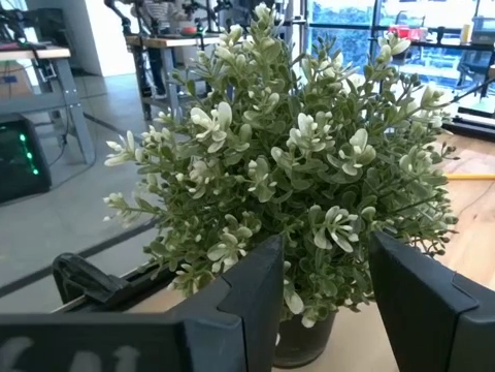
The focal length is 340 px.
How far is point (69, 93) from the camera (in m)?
2.287
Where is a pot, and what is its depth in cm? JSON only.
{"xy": [303, 341], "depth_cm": 23.2}
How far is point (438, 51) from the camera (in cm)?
377.3
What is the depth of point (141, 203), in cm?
18.6
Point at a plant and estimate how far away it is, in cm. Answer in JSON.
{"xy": [303, 156], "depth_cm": 13.9}
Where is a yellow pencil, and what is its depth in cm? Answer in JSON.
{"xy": [459, 176], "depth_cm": 52.7}
